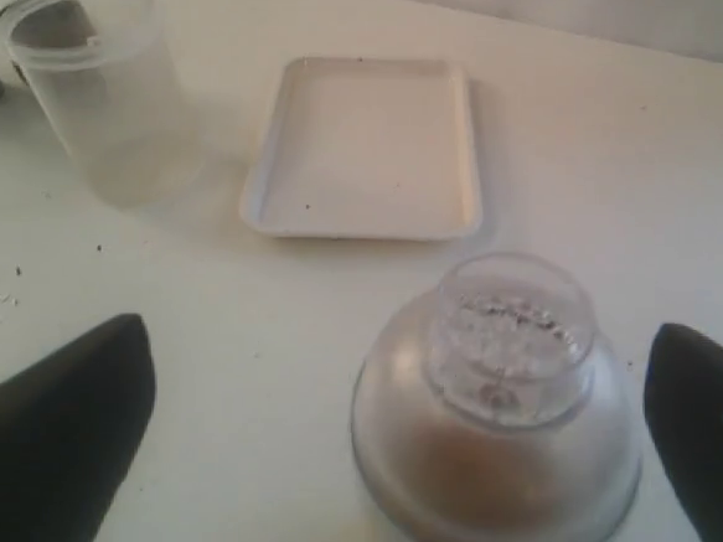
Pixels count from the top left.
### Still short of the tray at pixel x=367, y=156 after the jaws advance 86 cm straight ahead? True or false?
false

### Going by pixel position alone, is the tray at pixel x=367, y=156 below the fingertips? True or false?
False.

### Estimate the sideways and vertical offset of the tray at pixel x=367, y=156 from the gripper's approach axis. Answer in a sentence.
It's 2.1 cm left and 5.8 cm down.

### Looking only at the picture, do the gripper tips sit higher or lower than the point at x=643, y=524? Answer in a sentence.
The gripper tips are higher in the picture.

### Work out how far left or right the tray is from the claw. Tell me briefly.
2.1 cm left, roughly.

